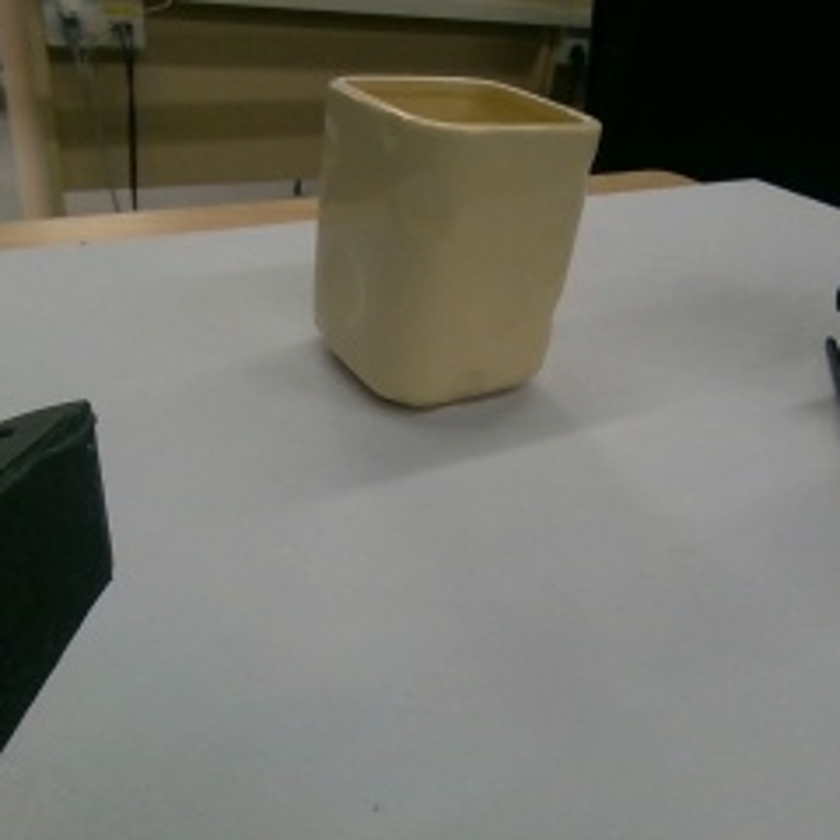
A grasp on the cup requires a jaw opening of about 99 mm.
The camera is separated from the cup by 244 mm.
